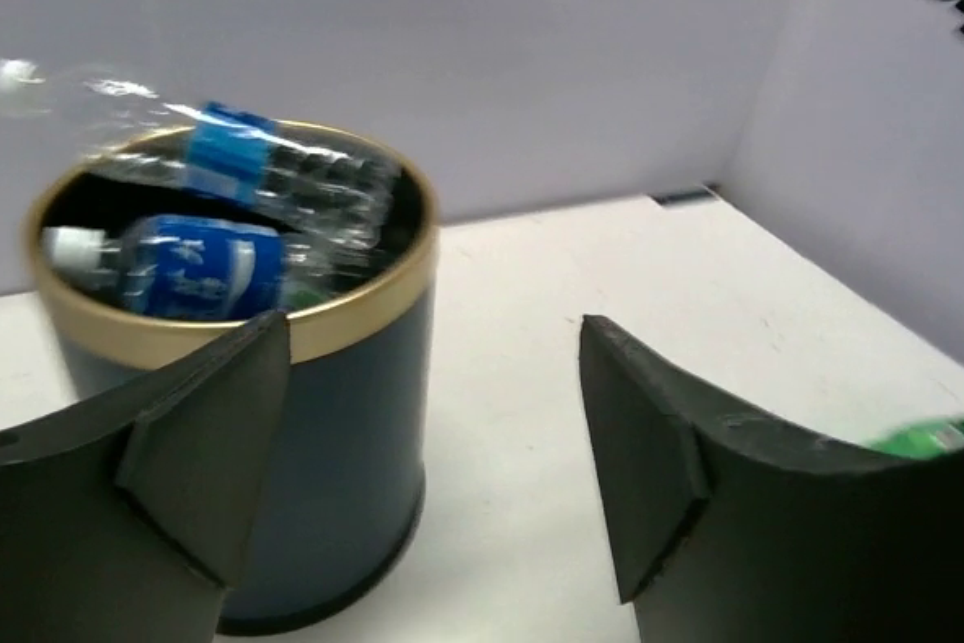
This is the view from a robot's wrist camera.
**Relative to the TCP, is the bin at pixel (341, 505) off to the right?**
no

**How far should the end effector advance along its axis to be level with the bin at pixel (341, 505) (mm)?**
Roughly 44 mm.

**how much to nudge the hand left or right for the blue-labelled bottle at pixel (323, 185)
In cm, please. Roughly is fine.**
Something like 7 cm left.

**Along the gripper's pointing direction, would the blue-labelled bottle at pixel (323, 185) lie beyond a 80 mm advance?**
yes

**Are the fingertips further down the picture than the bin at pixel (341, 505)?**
No.

